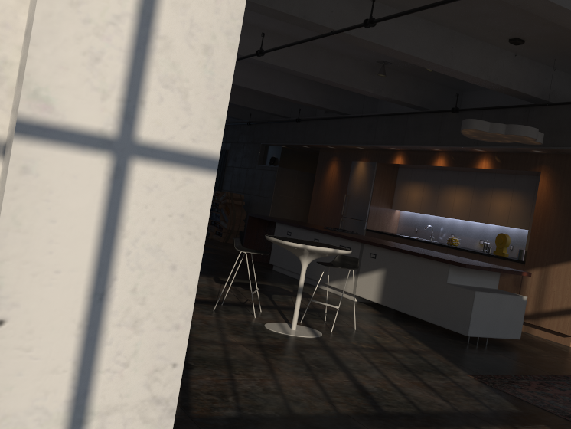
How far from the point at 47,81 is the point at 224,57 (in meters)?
0.36

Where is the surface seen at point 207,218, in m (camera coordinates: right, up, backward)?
(-0.17, -0.01, -1.50)

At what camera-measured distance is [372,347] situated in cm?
698

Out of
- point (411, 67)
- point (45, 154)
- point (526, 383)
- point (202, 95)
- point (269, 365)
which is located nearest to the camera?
point (45, 154)

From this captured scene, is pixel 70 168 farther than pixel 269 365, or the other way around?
pixel 269 365

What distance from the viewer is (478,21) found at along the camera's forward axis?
8325 millimetres

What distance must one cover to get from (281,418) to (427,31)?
238 inches

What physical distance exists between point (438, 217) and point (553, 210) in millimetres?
3615

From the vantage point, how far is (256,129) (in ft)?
61.1

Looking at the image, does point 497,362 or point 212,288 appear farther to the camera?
point 212,288

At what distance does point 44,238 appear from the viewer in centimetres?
136

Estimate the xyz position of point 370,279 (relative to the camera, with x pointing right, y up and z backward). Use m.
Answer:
(1.26, -0.96, -9.96)

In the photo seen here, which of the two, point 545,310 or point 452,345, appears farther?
point 545,310

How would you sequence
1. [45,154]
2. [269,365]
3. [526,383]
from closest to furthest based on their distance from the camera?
[45,154] < [269,365] < [526,383]

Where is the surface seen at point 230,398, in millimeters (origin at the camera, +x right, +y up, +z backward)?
(-362, -1217, -4533)

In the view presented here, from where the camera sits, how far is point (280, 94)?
46.7 feet

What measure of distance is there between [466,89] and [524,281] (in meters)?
4.16

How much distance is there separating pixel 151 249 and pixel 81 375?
0.29m

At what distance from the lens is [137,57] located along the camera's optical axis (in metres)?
1.40

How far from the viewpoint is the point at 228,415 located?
419 centimetres

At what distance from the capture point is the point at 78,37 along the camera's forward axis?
135cm

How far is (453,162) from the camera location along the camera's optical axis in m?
11.9

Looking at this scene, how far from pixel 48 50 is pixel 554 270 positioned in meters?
9.34
